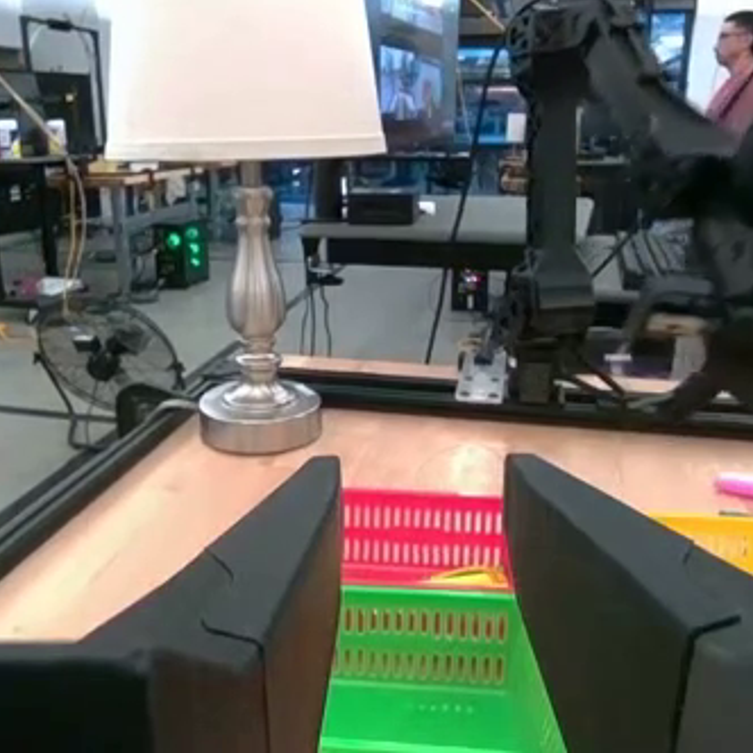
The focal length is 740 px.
Left/right offset of the green basket at x=438, y=688 with respect to the end effector? [centimeters] Use signs: + is left. Answer: -4.1
What move in the plane perpendicular to the gripper's axis makes the tool tip face the red basket at x=418, y=534 head-on? [centimeters] Positive means left and up. Answer: [-4.1, -25.1]
In the camera on the hand, the green basket at x=438, y=688 is how much up or down from the gripper center line? [centimeters] Count up as positive. Answer: -26.2
Compute the distance along the gripper's forward axis from the finger tips to the red basket at x=418, y=534. [centimeters] Answer: 36.1
